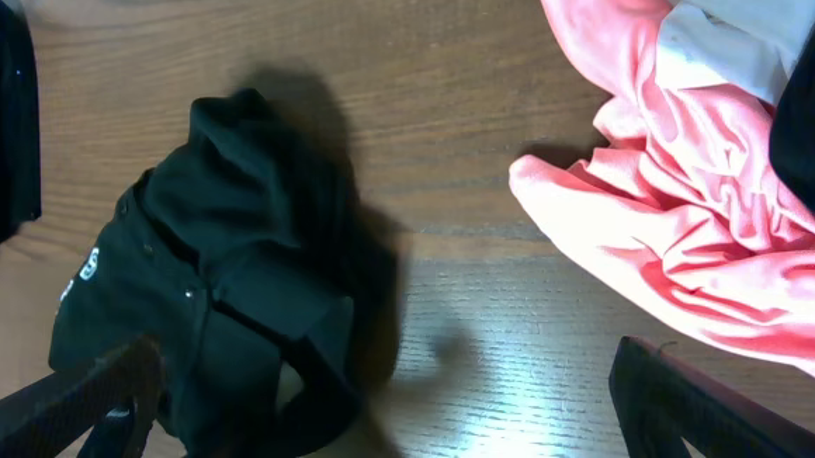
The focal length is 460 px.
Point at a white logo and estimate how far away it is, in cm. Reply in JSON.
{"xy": [89, 269], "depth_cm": 31.9}
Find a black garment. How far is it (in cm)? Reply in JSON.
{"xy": [239, 269], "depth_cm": 26.7}
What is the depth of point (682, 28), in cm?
19.3
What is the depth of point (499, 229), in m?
0.265
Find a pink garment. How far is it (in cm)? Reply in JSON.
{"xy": [676, 218], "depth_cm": 20.5}
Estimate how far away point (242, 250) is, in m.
0.267
